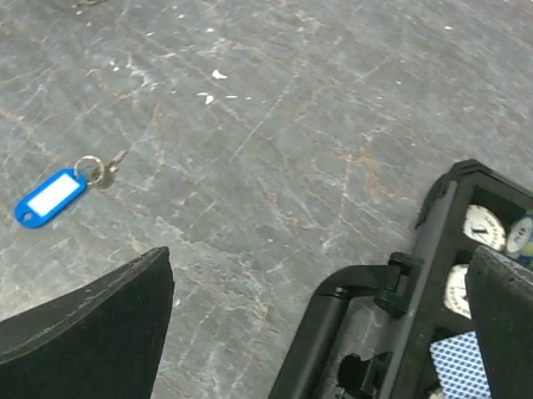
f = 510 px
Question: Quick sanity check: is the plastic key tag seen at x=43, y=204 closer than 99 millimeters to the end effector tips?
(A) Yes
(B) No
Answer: (B)

